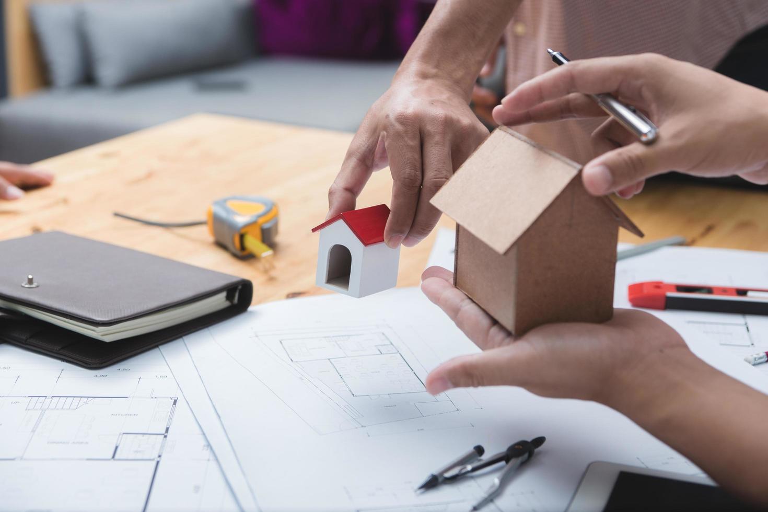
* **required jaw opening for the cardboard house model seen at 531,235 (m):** 0.11
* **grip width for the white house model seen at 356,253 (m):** 0.06
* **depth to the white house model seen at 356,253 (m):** 0.77
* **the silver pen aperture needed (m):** 0.01
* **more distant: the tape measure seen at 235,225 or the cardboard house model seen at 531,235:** tape measure
